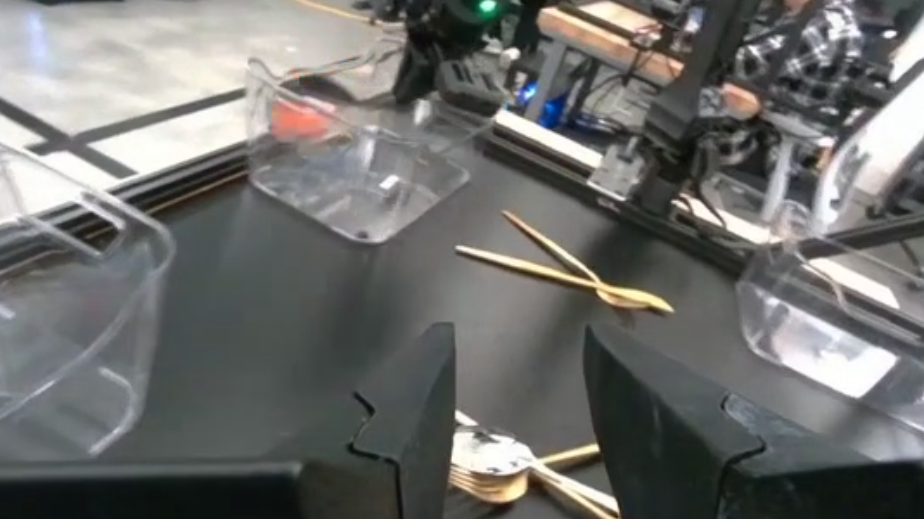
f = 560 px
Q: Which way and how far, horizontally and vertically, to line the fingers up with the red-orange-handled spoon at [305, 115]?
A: 14.6 cm to the left and 0.4 cm up
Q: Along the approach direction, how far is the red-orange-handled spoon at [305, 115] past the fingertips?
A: Around 36.8 cm
